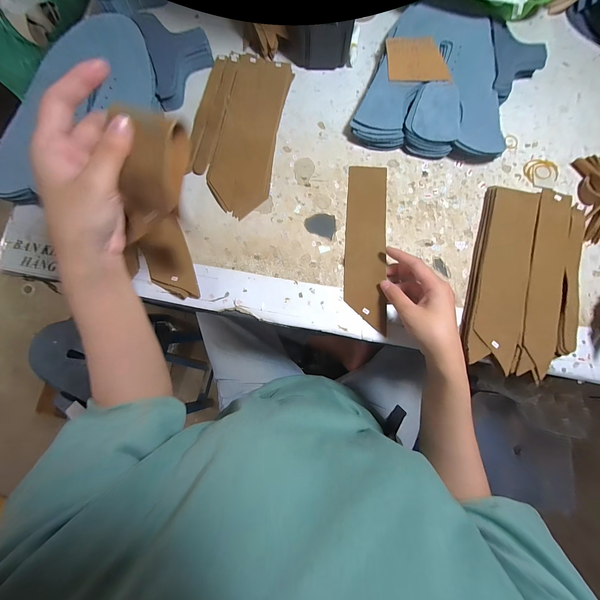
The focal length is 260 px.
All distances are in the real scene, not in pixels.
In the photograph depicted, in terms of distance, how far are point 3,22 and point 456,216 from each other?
116.8 centimetres

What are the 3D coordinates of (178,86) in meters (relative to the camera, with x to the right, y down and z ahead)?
(-0.176, -0.309, 0.378)

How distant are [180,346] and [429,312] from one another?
114.1 centimetres

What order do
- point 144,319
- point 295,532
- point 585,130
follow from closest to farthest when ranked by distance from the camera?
1. point 295,532
2. point 144,319
3. point 585,130

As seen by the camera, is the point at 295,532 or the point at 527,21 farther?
the point at 527,21

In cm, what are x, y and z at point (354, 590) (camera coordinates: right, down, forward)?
(2.8, 14.9, 13.4)

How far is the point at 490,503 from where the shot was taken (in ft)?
0.926

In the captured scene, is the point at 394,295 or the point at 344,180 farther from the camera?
the point at 344,180

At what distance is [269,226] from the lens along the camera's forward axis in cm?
36.2

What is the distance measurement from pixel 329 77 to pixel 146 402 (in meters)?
0.515

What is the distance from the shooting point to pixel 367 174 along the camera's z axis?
0.376 m

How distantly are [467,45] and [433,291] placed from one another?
0.383 m

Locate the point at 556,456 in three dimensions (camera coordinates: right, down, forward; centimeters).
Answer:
(59.1, 36.0, 60.0)

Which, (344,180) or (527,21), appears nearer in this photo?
(344,180)

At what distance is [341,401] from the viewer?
394 millimetres

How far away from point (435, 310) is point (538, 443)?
1.998ft

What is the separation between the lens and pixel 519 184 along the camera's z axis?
374 mm

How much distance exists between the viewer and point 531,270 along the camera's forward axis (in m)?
0.330

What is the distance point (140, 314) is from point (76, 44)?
16.18 inches

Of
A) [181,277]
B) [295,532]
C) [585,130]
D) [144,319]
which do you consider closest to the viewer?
[295,532]

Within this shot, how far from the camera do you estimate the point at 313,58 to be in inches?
15.02

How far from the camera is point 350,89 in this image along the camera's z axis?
397mm

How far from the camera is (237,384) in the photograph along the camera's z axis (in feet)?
1.627
